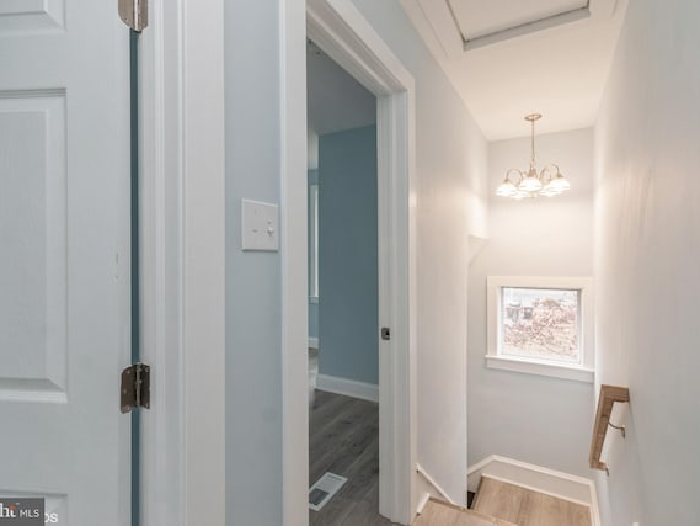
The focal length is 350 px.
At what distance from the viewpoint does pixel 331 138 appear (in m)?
3.58

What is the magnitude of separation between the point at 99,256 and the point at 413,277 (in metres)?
1.32

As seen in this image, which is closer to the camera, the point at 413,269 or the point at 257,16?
the point at 257,16

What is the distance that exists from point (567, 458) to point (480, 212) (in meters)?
2.54

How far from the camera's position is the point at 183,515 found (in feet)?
2.24

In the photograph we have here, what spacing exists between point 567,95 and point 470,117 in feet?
2.42

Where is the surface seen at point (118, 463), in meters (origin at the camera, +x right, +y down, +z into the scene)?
(-0.44, 0.38, 0.66)

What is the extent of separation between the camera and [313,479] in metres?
1.97

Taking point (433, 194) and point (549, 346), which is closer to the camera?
point (433, 194)

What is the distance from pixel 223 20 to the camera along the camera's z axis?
77 cm

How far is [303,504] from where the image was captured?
99 cm

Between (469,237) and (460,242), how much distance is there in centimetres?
39

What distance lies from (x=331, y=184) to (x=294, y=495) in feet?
9.80

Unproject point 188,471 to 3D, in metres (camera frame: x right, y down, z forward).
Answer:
(-0.32, 0.41, 0.69)

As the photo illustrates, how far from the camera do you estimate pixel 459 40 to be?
2.01 metres

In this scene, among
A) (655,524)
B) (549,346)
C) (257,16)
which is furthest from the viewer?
(549,346)

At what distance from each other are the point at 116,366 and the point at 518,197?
347 centimetres

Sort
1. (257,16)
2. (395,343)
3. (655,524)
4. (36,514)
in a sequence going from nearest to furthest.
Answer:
(36,514), (257,16), (655,524), (395,343)

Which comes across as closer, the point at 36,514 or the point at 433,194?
the point at 36,514

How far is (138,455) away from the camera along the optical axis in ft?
2.29

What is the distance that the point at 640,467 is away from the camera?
51.0 inches

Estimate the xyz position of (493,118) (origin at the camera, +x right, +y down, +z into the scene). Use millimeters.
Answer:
(1335, -1331, 3184)

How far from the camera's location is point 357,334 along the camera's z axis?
3.45m
